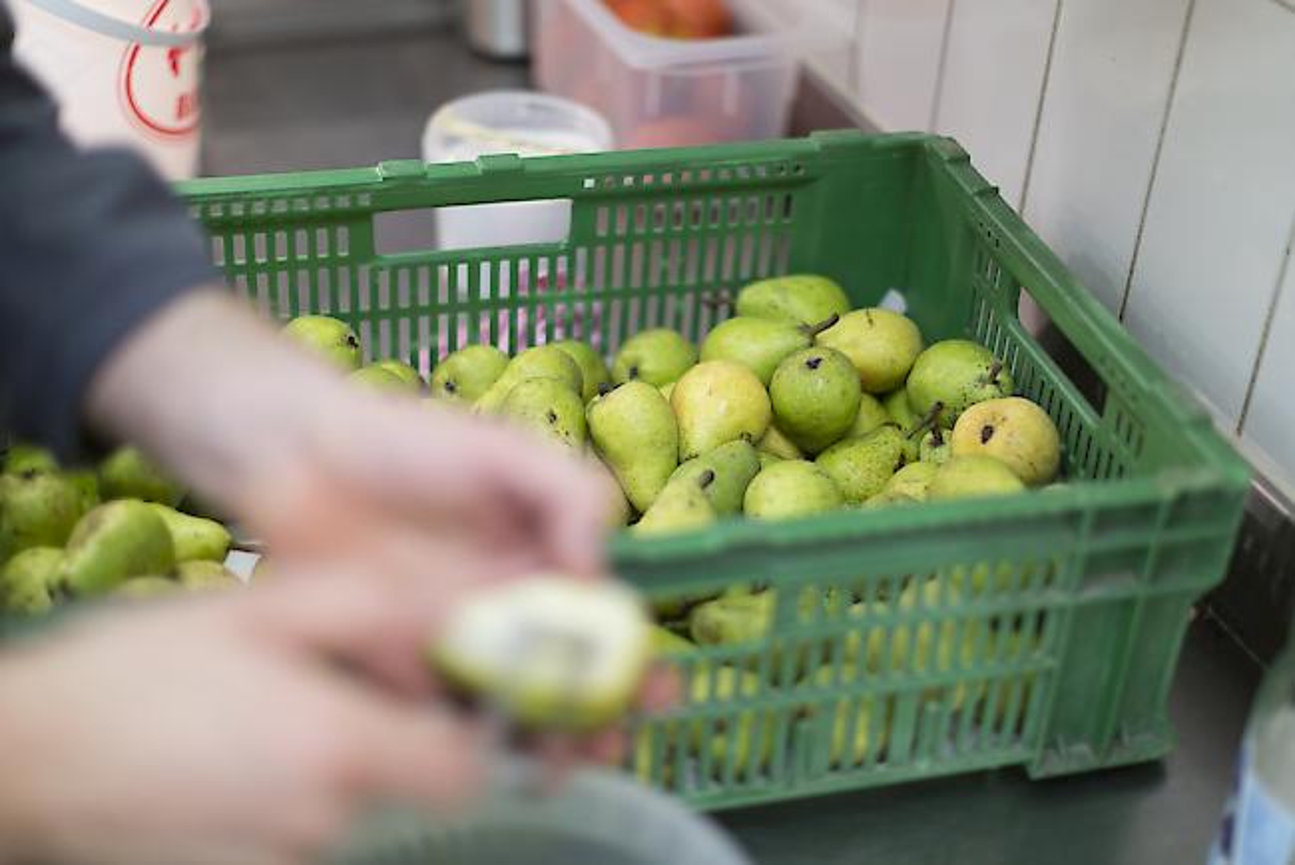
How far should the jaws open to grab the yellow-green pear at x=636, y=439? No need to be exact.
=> Approximately 5 centimeters.
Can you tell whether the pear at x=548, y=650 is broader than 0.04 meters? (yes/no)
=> Yes.
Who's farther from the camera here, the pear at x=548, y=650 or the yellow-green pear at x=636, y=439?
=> I think the yellow-green pear.
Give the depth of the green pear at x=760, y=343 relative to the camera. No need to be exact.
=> It's 162 centimeters away.
